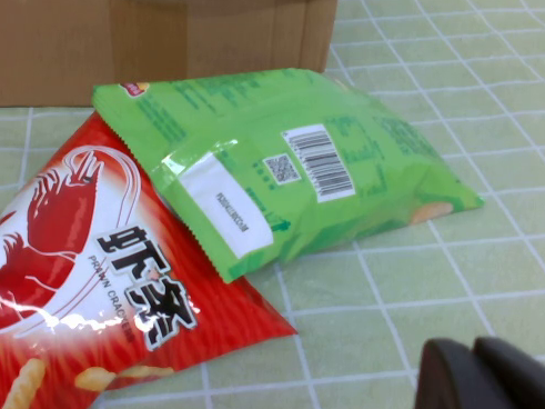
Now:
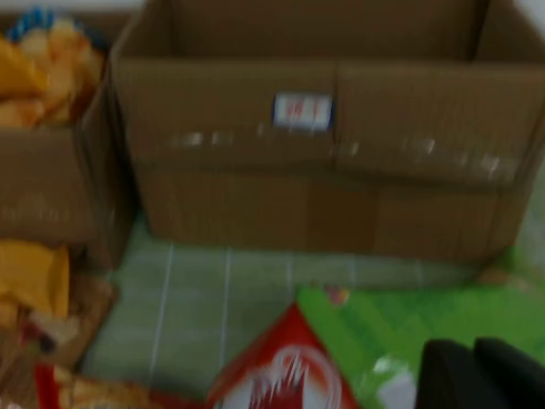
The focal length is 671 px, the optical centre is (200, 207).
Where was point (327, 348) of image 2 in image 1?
[125, 139]
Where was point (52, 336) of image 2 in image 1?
out of view
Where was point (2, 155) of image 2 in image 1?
out of view
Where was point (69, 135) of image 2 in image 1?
out of view
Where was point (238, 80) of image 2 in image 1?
out of view
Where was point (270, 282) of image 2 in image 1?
hidden
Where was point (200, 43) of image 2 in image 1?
out of view
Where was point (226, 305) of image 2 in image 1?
[27, 157]
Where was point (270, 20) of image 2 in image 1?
out of view
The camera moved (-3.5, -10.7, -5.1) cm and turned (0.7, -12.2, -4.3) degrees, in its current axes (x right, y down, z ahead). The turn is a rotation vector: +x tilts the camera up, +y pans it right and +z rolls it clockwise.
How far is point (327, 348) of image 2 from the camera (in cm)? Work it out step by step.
In image 1: (125, 139)
Lens distortion: small
With the camera's turn undone = (125, 139) rotated by (-0.7, 12.2, 4.3) degrees = (273, 147)
Disparity in y = 147 - 348 = -201 px
Pixels from centre = 147 - 207 = -60 px
Depth = (focal length * move down - pixels from centre * move ahead) / disparity = (671 * (-10.7) - (-60) * (-5.1)) / (-201) = (-7179.7 - 306) / (-201) = -7485.7 / (-201) = 37.2 cm
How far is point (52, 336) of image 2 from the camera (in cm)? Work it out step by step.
In image 1: out of view, so can't triangulate
Depth by eye ~ 47.2 cm
